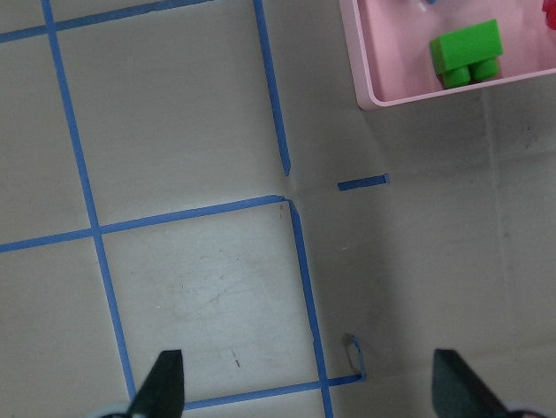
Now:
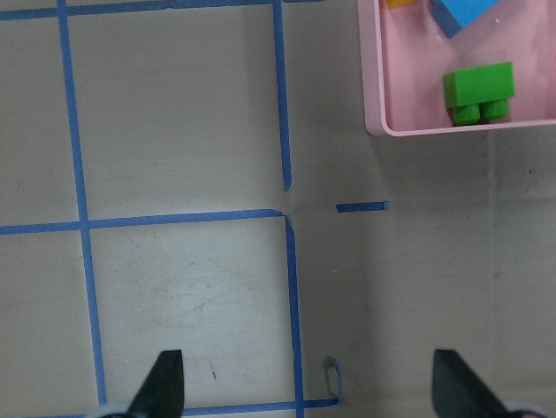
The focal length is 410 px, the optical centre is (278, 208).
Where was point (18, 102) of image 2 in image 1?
[19, 120]
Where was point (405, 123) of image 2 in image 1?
[395, 93]
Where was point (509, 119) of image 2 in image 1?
[500, 76]
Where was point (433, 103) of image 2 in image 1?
[422, 70]
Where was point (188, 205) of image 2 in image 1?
[193, 200]
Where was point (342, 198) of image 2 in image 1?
[342, 176]
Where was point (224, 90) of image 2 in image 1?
[215, 84]
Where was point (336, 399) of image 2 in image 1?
[359, 375]
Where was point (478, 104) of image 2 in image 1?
[467, 66]
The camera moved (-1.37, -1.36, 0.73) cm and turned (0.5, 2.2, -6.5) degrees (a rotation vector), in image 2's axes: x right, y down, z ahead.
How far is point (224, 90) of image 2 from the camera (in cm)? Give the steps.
Match in image 1: (215, 84)
Lens distortion: small
With the camera's turn undone = (215, 84) rotated by (-0.5, -2.2, 6.5) degrees = (213, 80)
Shift in x = 213 - 224 = -11 px
Pixels from centre = 213 - 278 = -65 px
Depth = (focal length * move right - pixels from centre * move ahead) / shift = (410 * (-1.37) - (-65) * 0.73) / (-11) = (-561.7 - (-47.45)) / (-11) = -514.25 / (-11) = 46.8 cm
